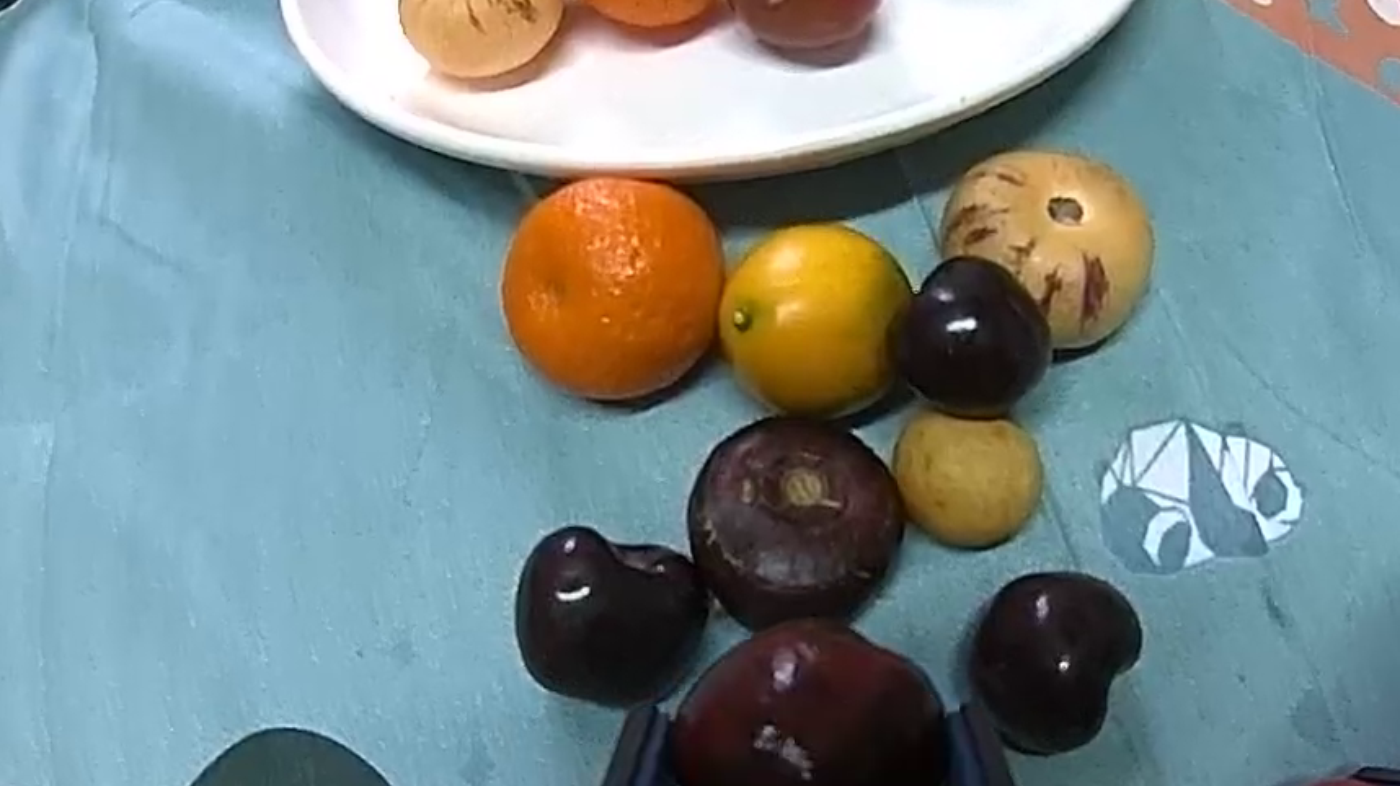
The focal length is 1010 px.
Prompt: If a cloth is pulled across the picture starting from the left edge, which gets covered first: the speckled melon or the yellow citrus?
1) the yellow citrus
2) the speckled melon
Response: 1

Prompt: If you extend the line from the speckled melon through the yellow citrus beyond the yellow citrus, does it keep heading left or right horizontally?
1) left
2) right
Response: 1

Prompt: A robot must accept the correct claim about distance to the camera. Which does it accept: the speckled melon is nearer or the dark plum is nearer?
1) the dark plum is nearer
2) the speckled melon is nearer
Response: 1

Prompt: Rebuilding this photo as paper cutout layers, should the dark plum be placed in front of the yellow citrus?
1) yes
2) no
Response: 1

